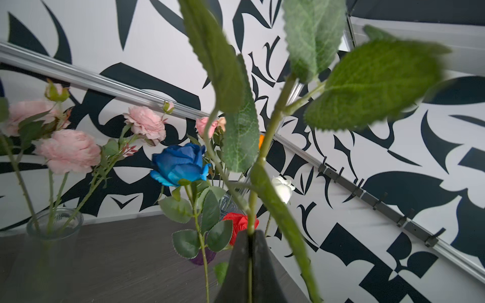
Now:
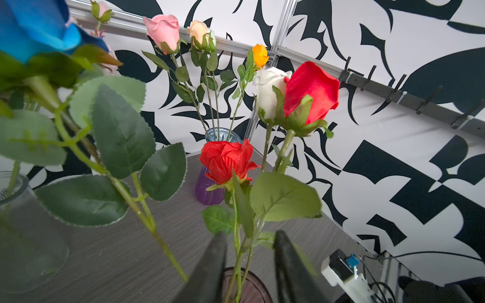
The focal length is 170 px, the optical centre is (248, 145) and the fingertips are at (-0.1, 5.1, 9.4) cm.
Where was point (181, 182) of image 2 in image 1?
[228, 241]
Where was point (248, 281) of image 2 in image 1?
out of view
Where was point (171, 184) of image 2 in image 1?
[222, 241]
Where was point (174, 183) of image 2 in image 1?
[223, 241]
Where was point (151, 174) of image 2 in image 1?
[213, 234]
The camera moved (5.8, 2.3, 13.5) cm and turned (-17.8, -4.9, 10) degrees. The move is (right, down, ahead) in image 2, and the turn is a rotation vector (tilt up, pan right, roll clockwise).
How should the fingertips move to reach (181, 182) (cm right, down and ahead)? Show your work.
Same point in image 1: (228, 241)
Lens distortion: small
Without the rotation = (228, 241) rotated by (17.8, 4.9, -10) degrees = (255, 181)
Shift in x = 255 − 181 = 74 px
Pixels from centre = 255 − 248 = 7 px
Depth = (focal length × move right − pixels from centre × move ahead) ÷ shift = (170 × 5.8 − 7 × 13.5) ÷ 74 = (986 − 94.5) ÷ 74 = 891.5 ÷ 74 = 12.0 cm
Right of the camera = (x − centre x) × depth ÷ focal length = (181 − 248) × 12.0 ÷ 170 = -4.7 cm
Down from the camera = (y − centre y) × depth ÷ focal length = (182 − 145) × 12.0 ÷ 170 = 2.6 cm
From the fingertips = (right, down, depth) − fingertips = (-4.7, 2.6, 12.0) − (-0.1, 5.1, 9.4) = (-4.6, -2.5, 2.6) cm
Between the fingers? no
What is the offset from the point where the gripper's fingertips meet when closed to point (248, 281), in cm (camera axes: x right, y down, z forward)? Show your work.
Same point in image 1: out of view, so can't triangulate
Depth ≈ 22.8 cm
Right of the camera ≈ 0.0 cm
Down from the camera ≈ 17.2 cm
From the fingertips = (right, down, depth) − fingertips = (0.0, 17.2, 22.8) − (-0.1, 5.1, 9.4) = (0.1, 12.1, 13.4) cm
Between the fingers? no
